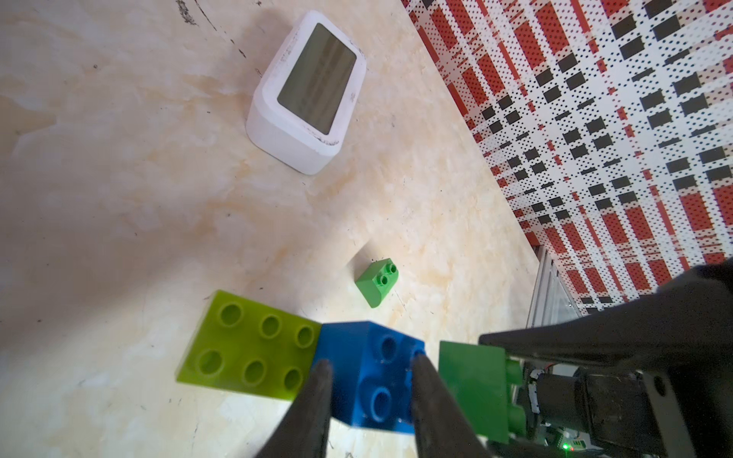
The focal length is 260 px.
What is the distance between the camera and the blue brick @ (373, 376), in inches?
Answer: 3.5
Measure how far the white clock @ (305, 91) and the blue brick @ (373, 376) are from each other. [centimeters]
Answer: 20.7
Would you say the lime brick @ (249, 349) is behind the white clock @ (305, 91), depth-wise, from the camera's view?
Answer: No
